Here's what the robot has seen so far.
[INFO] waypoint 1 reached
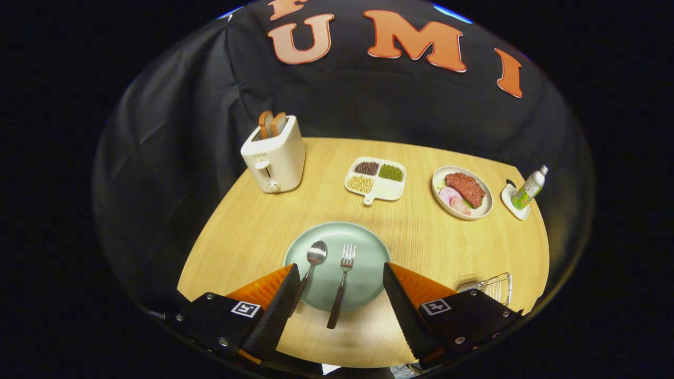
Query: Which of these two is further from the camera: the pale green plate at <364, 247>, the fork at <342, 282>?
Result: Depth comparison of the pale green plate at <364, 247> and the fork at <342, 282>: the farther is the pale green plate.
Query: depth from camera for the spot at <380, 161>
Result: In camera coordinates, the spot at <380, 161> has a depth of 54.3 cm.
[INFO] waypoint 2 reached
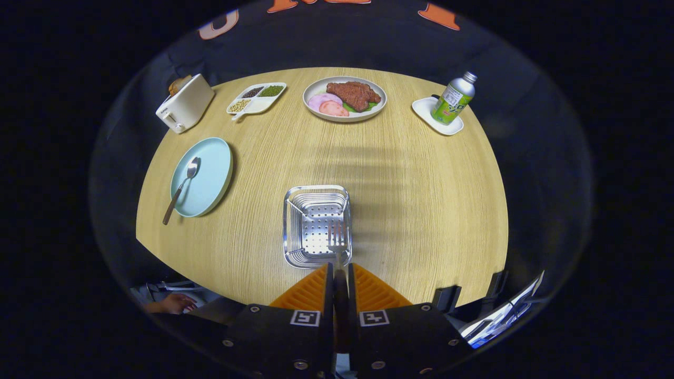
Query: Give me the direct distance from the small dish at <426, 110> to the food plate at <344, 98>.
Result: In the real scene, the small dish at <426, 110> and the food plate at <344, 98> are separated by 22.1 cm, point to point.
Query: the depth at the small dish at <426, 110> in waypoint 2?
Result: The small dish at <426, 110> in waypoint 2 has a depth from the camera of 36.6 cm.
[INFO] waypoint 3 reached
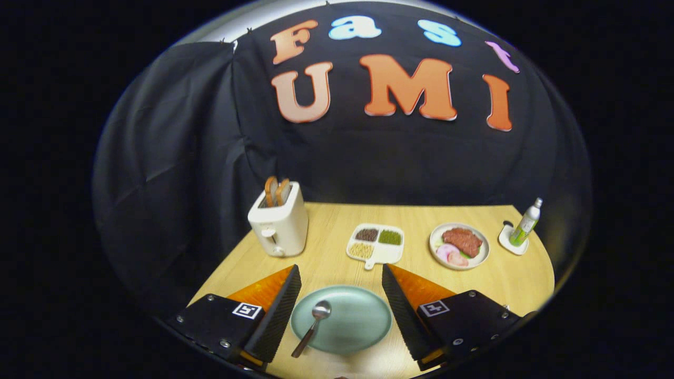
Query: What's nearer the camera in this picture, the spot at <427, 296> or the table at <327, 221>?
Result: Comparing the spot at <427, 296> with the table at <327, 221>, the nearer to the camera is the spot at <427, 296>.
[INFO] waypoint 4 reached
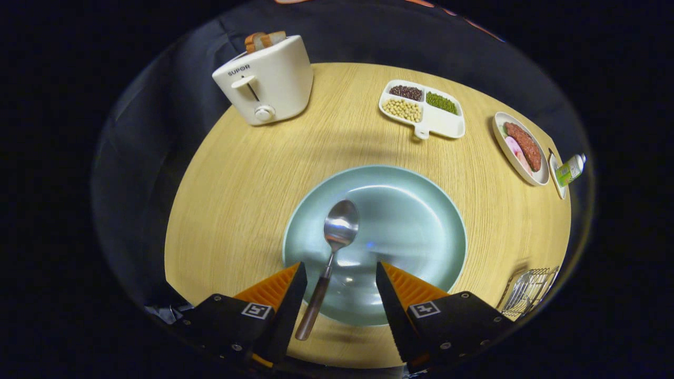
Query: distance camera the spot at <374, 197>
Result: In camera coordinates, the spot at <374, 197> has a depth of 20.9 cm.
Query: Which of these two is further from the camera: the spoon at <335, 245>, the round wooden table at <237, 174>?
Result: Of the spoon at <335, 245> and the round wooden table at <237, 174>, the more distant from the viewpoint is the round wooden table.
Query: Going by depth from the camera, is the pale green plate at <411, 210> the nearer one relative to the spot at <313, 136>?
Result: Yep.
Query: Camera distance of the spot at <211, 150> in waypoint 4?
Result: Looking through the camera, the spot at <211, 150> in waypoint 4 is about 28.5 cm away.
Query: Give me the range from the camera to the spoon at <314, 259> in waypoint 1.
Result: The distance between the lens and the spoon at <314, 259> in waypoint 1 is 32.8 cm.
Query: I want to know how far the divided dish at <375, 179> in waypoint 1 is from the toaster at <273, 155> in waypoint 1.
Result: distance from the divided dish at <375, 179> in waypoint 1 to the toaster at <273, 155> in waypoint 1 is roughly 28.4 cm
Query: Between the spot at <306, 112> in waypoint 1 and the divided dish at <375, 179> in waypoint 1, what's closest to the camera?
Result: In the comparison between the spot at <306, 112> in waypoint 1 and the divided dish at <375, 179> in waypoint 1, the closer to the camera is the divided dish at <375, 179> in waypoint 1.
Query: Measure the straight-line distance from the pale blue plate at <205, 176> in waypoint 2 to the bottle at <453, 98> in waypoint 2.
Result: The real-world distance between the pale blue plate at <205, 176> in waypoint 2 and the bottle at <453, 98> in waypoint 2 is approximately 60.6 cm.
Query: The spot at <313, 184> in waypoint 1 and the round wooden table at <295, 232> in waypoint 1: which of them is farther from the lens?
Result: Comparing how far the spot at <313, 184> in waypoint 1 and the round wooden table at <295, 232> in waypoint 1 are from the camera, the farther is the spot at <313, 184> in waypoint 1.
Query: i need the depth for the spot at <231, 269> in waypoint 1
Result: The camera sees the spot at <231, 269> in waypoint 1 at a depth of 31.8 cm.
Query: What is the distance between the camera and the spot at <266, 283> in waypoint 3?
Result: The estimated depth of the spot at <266, 283> in waypoint 3 from the camera is 10.2 cm.
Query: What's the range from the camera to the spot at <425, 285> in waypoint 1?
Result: The camera sees the spot at <425, 285> in waypoint 1 at a depth of 9.5 cm.
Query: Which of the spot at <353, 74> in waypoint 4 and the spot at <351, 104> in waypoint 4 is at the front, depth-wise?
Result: Of the spot at <353, 74> in waypoint 4 and the spot at <351, 104> in waypoint 4, the camera is closer to the spot at <351, 104> in waypoint 4.
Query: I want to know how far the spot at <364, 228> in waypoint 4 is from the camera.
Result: From where the picture was taken, the spot at <364, 228> in waypoint 4 is about 20.0 cm away.
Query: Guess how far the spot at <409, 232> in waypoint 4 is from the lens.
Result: Measured from the camera, the spot at <409, 232> in waypoint 4 is 19.3 cm away.
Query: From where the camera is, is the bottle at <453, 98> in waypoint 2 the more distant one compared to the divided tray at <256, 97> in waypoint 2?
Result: Nope.
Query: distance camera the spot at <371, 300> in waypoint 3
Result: The spot at <371, 300> in waypoint 3 lies at roughly 30.9 cm from the camera.
